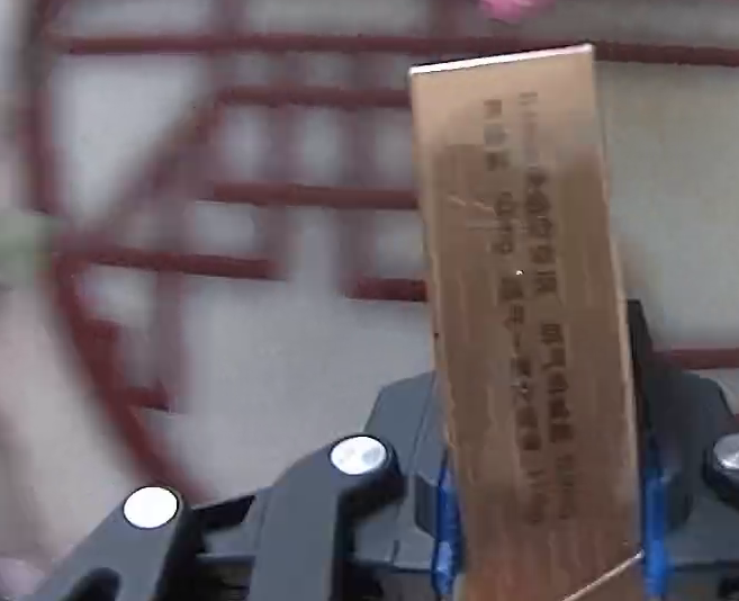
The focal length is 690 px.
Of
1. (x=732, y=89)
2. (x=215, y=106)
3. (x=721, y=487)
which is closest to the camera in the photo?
(x=721, y=487)

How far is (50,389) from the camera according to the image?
16.2 centimetres

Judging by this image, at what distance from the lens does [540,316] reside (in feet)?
0.276

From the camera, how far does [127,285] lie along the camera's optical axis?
0.157 meters

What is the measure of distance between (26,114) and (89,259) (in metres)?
0.043

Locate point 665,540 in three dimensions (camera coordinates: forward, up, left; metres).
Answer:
(0.072, -0.029, -0.032)

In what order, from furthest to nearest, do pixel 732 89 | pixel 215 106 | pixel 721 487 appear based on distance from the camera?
1. pixel 215 106
2. pixel 732 89
3. pixel 721 487

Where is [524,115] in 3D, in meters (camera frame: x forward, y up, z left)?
(0.082, 0.023, -0.019)

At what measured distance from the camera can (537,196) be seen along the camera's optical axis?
8.3 centimetres

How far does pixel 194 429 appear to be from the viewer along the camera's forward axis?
0.507 feet

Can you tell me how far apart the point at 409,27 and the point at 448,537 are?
108mm

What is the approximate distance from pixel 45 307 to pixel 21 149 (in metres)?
0.040

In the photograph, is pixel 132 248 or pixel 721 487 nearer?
pixel 721 487

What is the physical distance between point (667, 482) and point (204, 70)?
0.129 metres

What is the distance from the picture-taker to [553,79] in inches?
3.18

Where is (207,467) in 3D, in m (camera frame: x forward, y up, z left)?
(0.154, -0.039, 0.038)

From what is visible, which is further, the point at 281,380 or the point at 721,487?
the point at 281,380

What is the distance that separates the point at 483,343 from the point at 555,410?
12mm

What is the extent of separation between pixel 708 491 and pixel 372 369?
8.2 centimetres

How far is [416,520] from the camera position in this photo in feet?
0.269

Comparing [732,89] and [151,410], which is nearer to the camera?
[732,89]

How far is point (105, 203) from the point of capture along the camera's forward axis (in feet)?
0.516

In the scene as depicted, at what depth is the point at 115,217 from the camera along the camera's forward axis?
0.515 ft
